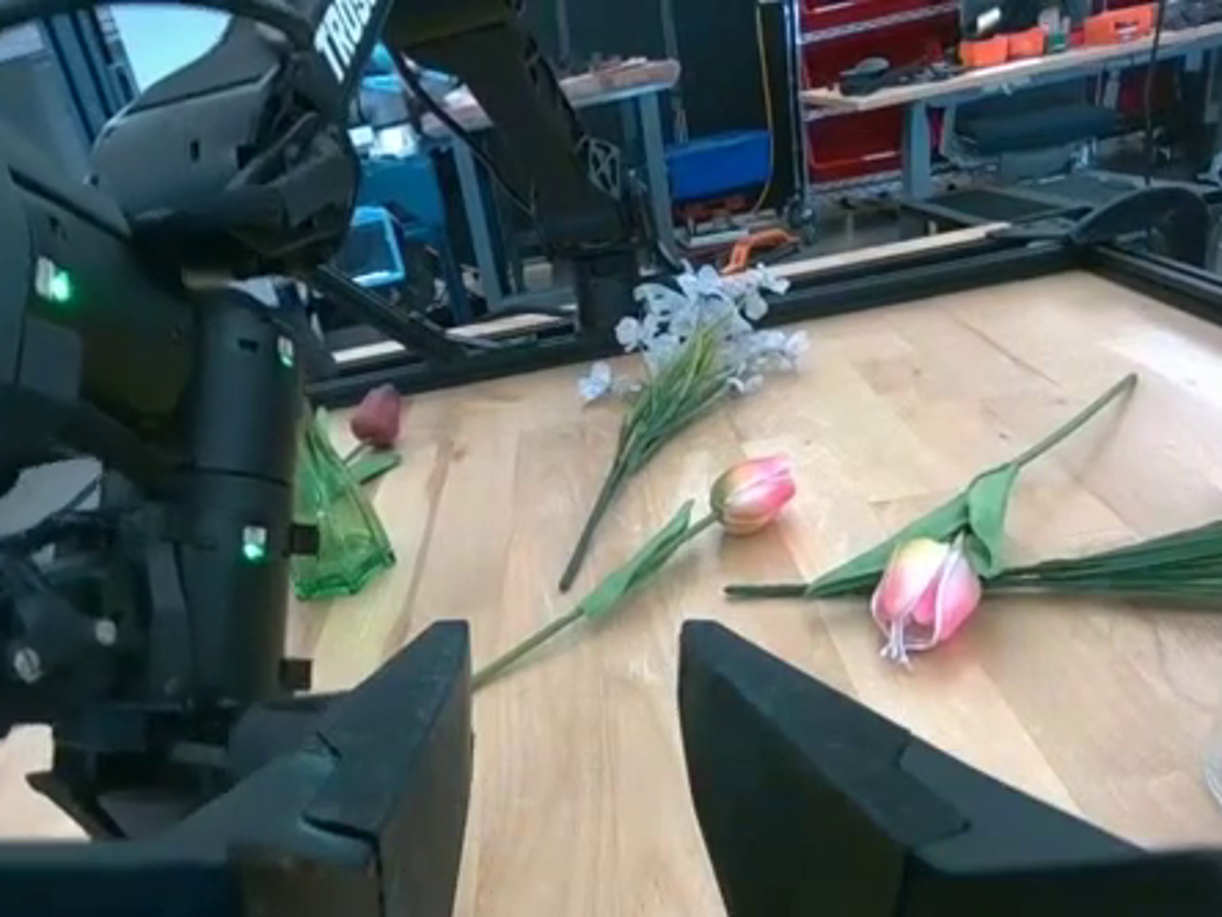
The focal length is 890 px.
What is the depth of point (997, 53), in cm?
279.8
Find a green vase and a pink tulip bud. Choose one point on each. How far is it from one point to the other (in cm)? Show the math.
Green vase: pixel (337, 491), depth: about 48.2 cm
Pink tulip bud: pixel (752, 491), depth: about 43.2 cm
Difference in the image plane: about 21.1 cm
Depth difference = 48.2 - 43.2 = 5.0 cm
Total distance = sqrt(difference in the image plane^2 + depth difference^2) = sqrt(21.1^2 + 5.0^2) = 21.7 cm
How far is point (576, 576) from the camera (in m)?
0.448
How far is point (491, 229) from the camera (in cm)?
265.9
